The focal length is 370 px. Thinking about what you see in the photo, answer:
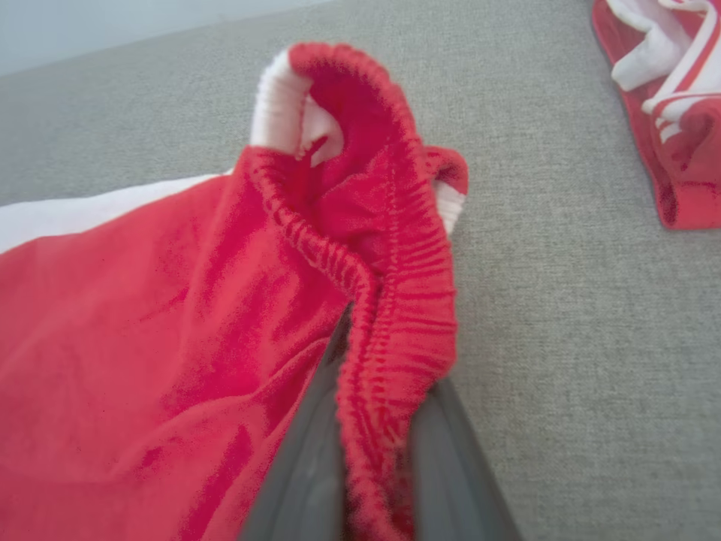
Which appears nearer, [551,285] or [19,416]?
[551,285]

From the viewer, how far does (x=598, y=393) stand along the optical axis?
0.348 ft

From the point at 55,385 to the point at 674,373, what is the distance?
0.741 feet

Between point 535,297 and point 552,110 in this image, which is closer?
point 535,297

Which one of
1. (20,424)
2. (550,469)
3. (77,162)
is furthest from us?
(77,162)

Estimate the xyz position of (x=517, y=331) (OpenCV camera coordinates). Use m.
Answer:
(0.054, 0.021, 0.120)

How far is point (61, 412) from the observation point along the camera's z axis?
145 mm

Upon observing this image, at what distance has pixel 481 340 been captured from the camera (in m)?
0.122

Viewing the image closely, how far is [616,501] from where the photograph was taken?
9.3 cm

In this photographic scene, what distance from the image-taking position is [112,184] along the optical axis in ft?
0.676

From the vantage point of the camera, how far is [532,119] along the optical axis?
0.163m

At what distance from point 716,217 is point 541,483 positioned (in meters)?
0.106

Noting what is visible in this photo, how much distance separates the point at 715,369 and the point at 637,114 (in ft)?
0.348

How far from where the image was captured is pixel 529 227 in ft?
0.449

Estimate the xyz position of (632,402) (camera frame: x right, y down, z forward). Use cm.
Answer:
(8.4, 4.1, 10.3)

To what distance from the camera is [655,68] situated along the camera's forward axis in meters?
0.135

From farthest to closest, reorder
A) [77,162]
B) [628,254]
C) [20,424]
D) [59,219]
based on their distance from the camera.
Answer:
1. [77,162]
2. [59,219]
3. [20,424]
4. [628,254]

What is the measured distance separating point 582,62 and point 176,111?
22.2 centimetres

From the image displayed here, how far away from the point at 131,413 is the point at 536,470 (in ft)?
0.466

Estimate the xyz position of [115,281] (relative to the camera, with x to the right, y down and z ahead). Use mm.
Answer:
(-103, 5, 162)

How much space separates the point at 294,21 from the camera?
0.865ft

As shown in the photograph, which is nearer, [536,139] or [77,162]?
[536,139]

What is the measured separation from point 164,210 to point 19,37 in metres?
0.538
